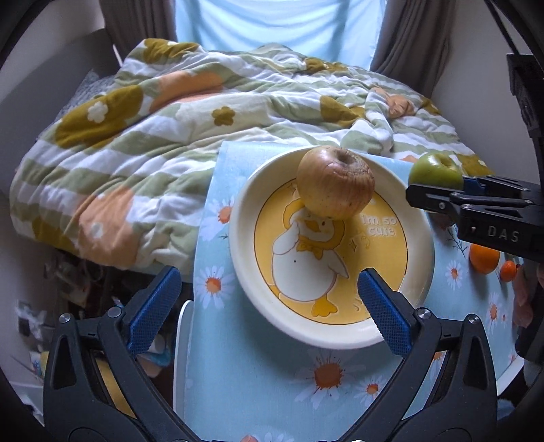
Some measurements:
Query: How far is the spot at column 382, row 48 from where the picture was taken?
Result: 88.2 cm
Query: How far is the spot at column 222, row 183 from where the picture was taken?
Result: 22.9 cm
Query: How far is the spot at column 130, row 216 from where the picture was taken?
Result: 39.7 cm
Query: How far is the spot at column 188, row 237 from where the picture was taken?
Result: 36.8 cm
